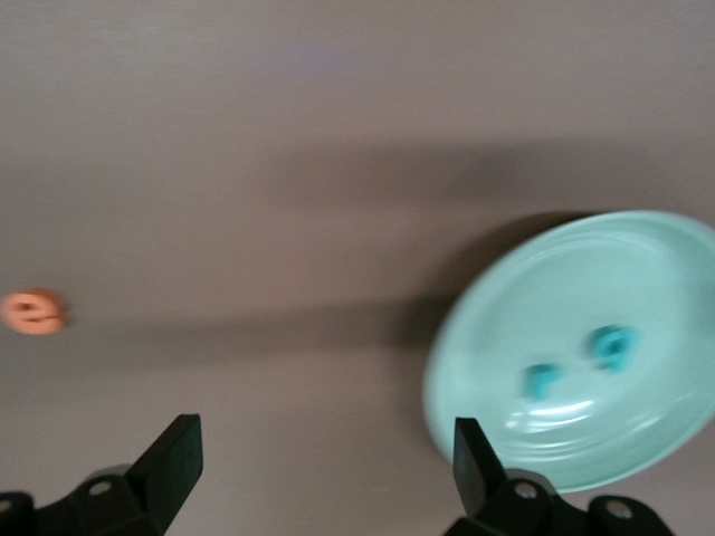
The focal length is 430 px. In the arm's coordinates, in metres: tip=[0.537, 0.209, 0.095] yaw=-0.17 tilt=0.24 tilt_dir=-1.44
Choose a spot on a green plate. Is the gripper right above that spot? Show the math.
Green plate: pixel (660, 289)
Where the gripper would land: (327, 312)
Error right in the image ≈ 0.206 m
Error up in the image ≈ 0.007 m
Image right, in the arm's axes = (cos(yaw), sin(yaw)) = (cos(-0.17), sin(-0.17)) = (0.986, -0.169)
Image up, in the arm's axes = (-sin(yaw), cos(yaw)) = (0.169, 0.986)
Move = error right × image right + error up × image up = 0.206 × (0.986, -0.169) + 0.007 × (0.169, 0.986) = (0.204, -0.028) m
Target = tip + move = (0.537, 0.209) + (0.204, -0.028) = (0.741, 0.181) m
Distance to move = √(0.204² + (-0.028)²) = 0.206 m
Lined up (within 0.02 m)? 0.206 ≥ 0.02, so no
